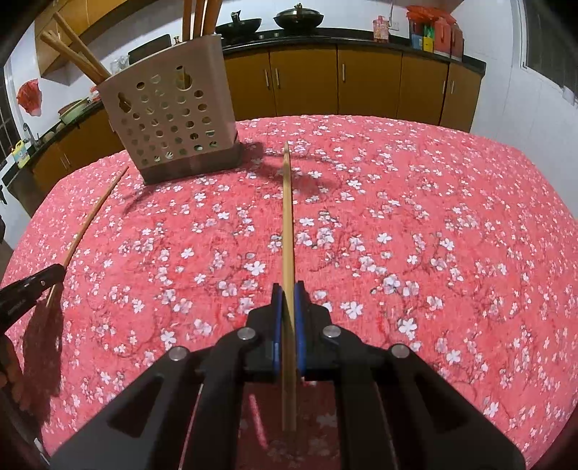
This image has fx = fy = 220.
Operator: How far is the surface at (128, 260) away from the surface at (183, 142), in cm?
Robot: ~13.0 centimetres
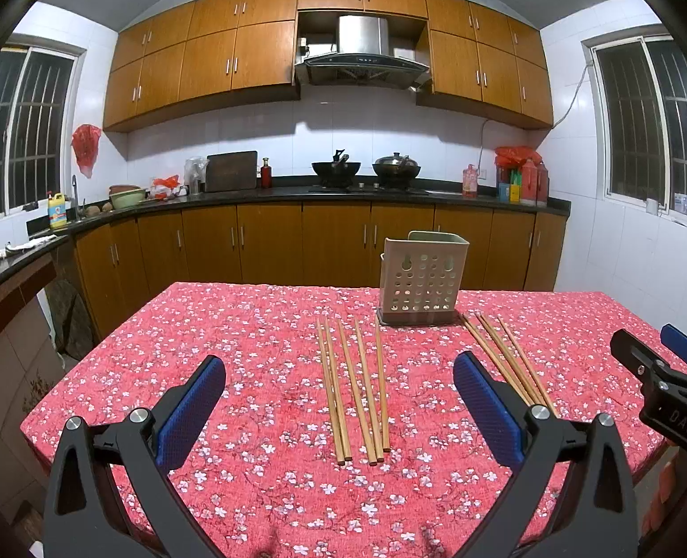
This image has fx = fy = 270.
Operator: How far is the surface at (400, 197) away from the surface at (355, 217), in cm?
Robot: ~27.9 centimetres
